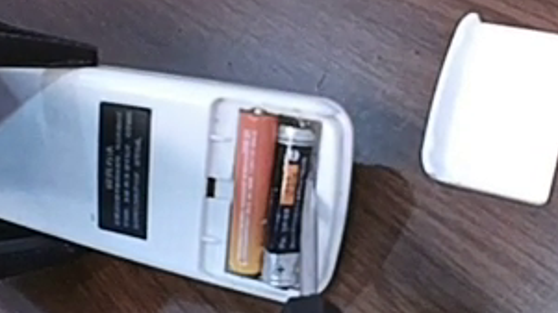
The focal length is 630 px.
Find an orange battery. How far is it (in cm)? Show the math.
Location: (258, 126)
Opposite edges: (244, 275), (259, 111)
Size in pixels = √((259 - 244)² + (275 - 111)²) = 165 px
Physical size ≈ 4.3 cm
Depth = focal length × physical size / size in pixels = 630 × 4.3 / 165 = 16.4 cm
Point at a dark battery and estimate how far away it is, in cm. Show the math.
Location: (295, 139)
Opposite edges: (279, 285), (298, 125)
Size in pixels = √((298 - 279)² + (285 - 125)²) = 161 px
Physical size ≈ 4.2 cm
Depth = focal length × physical size / size in pixels = 630 × 4.2 / 161 = 16.4 cm
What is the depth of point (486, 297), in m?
0.154
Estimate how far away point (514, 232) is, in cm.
15.6
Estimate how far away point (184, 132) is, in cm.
15.7
